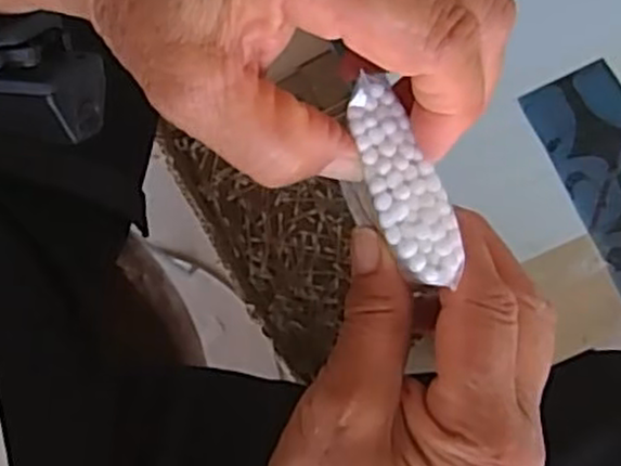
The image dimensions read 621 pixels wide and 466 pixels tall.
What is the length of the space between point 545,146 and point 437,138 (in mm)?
266

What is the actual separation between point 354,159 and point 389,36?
46 millimetres

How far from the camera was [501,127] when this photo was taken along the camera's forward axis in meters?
0.451

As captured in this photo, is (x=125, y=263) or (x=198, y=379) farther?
(x=125, y=263)

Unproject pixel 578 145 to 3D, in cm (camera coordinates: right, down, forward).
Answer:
(15.6, -5.1, 44.7)

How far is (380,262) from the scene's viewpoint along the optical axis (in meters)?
0.247

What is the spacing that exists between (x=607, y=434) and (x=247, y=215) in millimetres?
559

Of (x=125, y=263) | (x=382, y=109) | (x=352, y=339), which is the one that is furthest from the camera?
(x=125, y=263)

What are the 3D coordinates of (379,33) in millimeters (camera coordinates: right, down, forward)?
(16, -46, 176)

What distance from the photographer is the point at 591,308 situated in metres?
0.428

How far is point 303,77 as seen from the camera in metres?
0.909

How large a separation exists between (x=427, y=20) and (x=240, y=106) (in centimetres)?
5.1

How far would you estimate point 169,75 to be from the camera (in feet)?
0.629

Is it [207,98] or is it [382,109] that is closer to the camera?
[207,98]

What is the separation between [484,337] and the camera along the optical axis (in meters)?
0.218

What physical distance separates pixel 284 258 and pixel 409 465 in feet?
2.174

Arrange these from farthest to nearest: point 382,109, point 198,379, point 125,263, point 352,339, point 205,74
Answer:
point 125,263 → point 198,379 → point 352,339 → point 382,109 → point 205,74

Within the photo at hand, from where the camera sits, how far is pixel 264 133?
19.6cm

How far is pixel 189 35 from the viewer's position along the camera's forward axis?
0.620 feet

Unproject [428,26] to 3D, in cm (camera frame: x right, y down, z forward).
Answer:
(2.7, -4.7, 17.5)

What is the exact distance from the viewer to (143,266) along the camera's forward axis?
475 millimetres

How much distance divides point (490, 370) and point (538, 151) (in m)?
0.260
